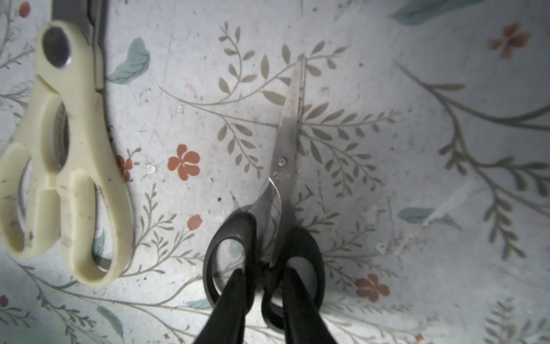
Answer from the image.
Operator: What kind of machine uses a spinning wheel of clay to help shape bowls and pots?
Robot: A potter's wheel
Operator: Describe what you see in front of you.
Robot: A black-handled pair of scissors lies in the middle of a pale surface printed with leafy sprigs and reddish flowers, with a cream-handled pair to its left and dark gripper fingers at the bottom edge.
Operator: Relative to the gripper, how far over to the left or right is the cream scissors at pixel (68, 167) in centimetres? No need to be exact. Use signs: + is right.
Robot: -10
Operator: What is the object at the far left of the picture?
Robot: Scissors with cream handles
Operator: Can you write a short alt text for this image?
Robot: Two pairs of scissors, one with black handles and one with cream handles, on a pale floral-patterned surface.
